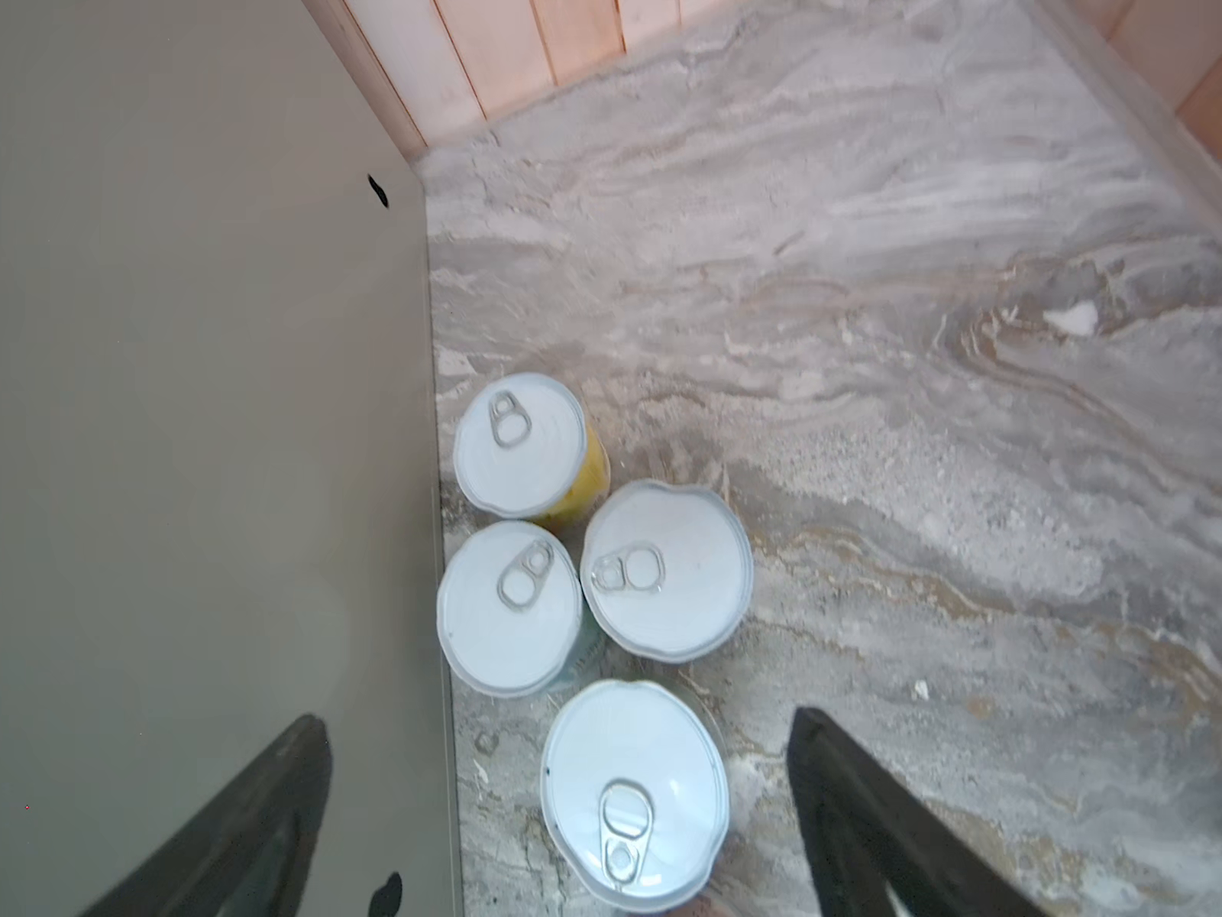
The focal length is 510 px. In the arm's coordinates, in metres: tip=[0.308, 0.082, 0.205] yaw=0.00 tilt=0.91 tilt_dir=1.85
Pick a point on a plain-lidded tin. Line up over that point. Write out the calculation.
Plain-lidded tin: at (667, 571)
Going straight down, the gripper lands at: (656, 705)
Gap right in the image ≈ 0.009 m
Gap up in the image ≈ 0.050 m
Image right, in the arm's axes = (cos(yaw), sin(yaw)) = (cos(0.00), sin(0.00)) = (1.000, 0.000)
Image up, in the arm's axes = (-sin(yaw), cos(yaw)) = (0.000, 1.000)
Move = gap right × image right + gap up × image up = 0.009 × (1.000, 0.000) + 0.050 × (0.000, 1.000) = (0.009, 0.050) m
New position = tip + move = (0.308, 0.082) + (0.009, 0.050) = (0.317, 0.132) m
Distance to move = √(0.009² + 0.050²) = 0.051 m
Lined up before the move (within 0.02 m)? 0.051 ≥ 0.02, so no
